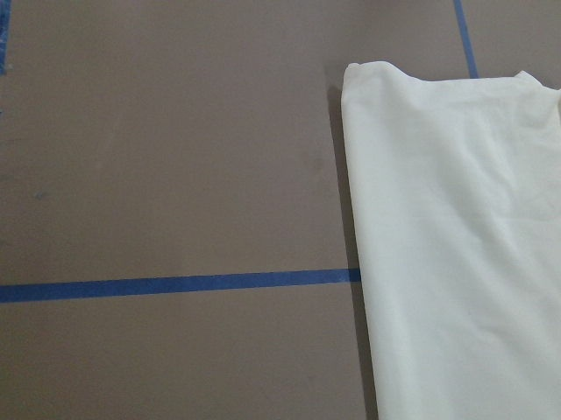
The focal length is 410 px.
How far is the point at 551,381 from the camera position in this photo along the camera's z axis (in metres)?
0.32

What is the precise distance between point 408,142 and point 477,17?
7.19 inches

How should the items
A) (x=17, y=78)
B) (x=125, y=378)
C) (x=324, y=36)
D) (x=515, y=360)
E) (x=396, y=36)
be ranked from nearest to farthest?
(x=125, y=378), (x=17, y=78), (x=515, y=360), (x=324, y=36), (x=396, y=36)

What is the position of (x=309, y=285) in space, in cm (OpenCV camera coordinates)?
(2.0, 5.2, 28.9)

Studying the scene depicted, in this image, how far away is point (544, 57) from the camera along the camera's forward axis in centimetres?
43.1

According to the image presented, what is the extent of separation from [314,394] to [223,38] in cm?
27.1

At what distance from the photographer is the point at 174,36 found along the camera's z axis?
30.9 cm

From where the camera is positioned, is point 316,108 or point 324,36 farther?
point 324,36

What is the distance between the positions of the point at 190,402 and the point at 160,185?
0.14 meters

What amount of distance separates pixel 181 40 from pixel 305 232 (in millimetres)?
174

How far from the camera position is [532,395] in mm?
312

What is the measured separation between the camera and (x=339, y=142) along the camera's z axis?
0.33m

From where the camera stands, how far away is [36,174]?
0.26m

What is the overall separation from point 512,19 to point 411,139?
0.705 ft

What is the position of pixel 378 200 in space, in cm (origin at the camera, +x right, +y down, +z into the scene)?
(7.6, -0.9, 31.8)

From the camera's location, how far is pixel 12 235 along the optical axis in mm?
243

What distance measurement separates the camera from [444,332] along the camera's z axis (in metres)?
0.31

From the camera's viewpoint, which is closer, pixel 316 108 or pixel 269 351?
pixel 269 351

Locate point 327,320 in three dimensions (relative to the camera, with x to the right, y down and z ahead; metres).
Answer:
(0.033, 0.076, 0.286)

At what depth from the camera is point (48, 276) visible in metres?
0.24

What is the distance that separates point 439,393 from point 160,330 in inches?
7.95

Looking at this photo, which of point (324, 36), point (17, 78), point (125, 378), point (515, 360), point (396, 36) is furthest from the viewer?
point (396, 36)

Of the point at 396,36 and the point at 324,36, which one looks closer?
the point at 324,36
